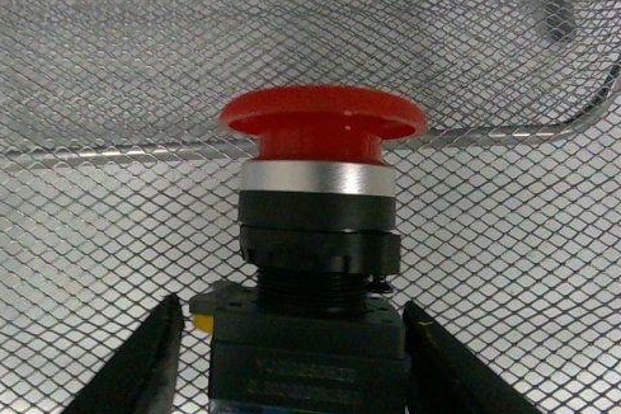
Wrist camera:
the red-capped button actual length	42 millimetres.
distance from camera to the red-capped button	96 millimetres.
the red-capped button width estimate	14 millimetres.
